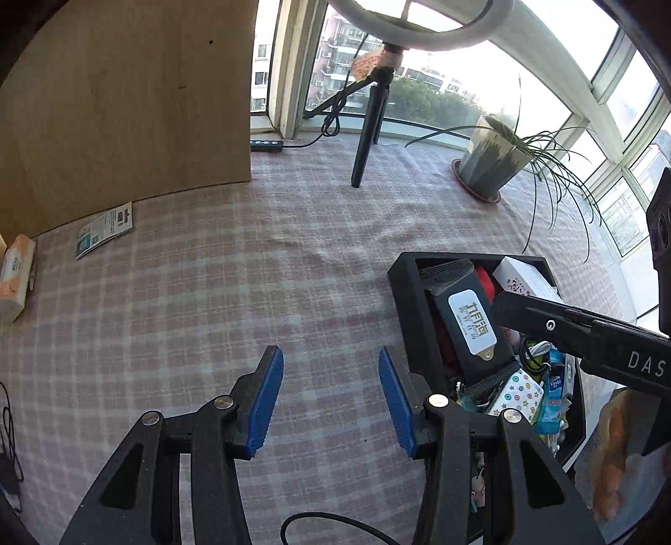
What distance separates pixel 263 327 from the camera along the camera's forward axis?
24.0 cm

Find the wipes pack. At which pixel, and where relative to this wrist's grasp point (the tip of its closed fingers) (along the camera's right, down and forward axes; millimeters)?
(466, 323), offset (133, 8, 98)

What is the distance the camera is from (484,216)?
1.301 ft

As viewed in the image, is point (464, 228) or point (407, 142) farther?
point (407, 142)

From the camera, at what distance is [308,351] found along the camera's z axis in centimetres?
24.0

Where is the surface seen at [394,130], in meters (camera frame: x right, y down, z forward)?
(0.121, -0.292, 0.431)

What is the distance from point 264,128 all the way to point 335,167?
13.9 cm

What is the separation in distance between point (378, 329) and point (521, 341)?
180mm

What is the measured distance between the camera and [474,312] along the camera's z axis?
23.4 cm

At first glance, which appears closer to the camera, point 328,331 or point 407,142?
point 328,331

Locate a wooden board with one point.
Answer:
(126, 97)

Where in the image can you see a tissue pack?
(17, 273)

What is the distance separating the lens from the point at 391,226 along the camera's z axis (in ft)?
1.083

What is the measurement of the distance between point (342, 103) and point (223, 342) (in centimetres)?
33.6

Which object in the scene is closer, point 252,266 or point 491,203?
point 252,266

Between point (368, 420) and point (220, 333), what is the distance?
165mm

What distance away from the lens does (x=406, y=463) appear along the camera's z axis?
20.6cm

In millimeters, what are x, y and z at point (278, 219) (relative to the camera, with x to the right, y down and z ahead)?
(-64, -74, 299)

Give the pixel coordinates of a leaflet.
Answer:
(105, 229)

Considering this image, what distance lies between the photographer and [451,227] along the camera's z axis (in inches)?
14.14

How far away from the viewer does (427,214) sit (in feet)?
1.172
